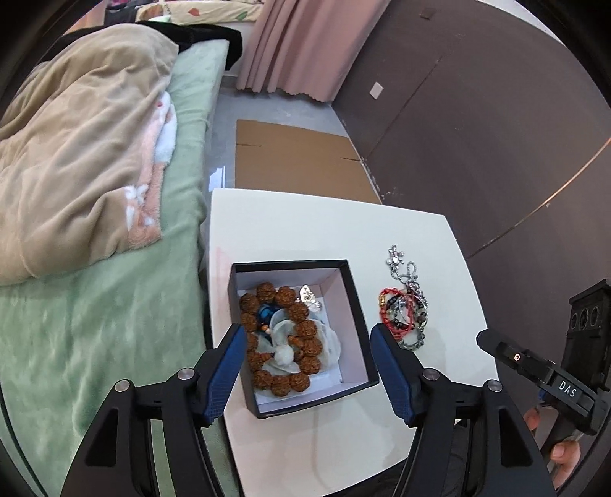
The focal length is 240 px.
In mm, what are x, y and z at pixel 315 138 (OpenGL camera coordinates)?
(47, 715, -1182)

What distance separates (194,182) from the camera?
27.8 cm

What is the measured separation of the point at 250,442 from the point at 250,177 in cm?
91.9

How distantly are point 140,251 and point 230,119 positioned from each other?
1151 millimetres

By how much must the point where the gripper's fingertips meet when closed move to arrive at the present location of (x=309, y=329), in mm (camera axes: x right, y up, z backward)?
(2, -22, -73)

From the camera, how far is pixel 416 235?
1.205 ft

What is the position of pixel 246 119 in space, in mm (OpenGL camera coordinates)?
(-330, 796, -1072)

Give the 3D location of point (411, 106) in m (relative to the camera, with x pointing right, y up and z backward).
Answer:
(0.483, 0.739, -0.826)

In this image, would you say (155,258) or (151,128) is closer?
(155,258)

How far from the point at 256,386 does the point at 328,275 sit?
12.4 cm

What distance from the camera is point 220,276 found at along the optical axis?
225 mm

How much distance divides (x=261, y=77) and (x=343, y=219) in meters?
1.361

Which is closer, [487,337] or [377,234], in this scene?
[487,337]

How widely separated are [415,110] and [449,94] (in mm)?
204

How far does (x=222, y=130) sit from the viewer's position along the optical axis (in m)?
0.974

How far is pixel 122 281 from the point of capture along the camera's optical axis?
0.601ft

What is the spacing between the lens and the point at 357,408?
21.1 centimetres

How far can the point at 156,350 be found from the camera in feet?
0.569

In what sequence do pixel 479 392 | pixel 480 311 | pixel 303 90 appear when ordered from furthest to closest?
1. pixel 303 90
2. pixel 480 311
3. pixel 479 392

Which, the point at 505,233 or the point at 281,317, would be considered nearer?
the point at 281,317

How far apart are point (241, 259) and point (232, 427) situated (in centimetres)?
16.9

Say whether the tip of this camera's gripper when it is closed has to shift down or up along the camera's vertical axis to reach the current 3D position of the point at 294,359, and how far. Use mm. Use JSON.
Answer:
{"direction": "down", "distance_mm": 49}

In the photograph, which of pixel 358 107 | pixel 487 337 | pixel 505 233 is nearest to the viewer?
pixel 487 337

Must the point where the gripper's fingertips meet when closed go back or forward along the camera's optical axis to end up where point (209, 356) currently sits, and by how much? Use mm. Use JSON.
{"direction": "back", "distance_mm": 46}

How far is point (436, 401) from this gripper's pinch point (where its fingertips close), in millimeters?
84

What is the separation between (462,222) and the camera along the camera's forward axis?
699mm

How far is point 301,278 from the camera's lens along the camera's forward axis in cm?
22.1
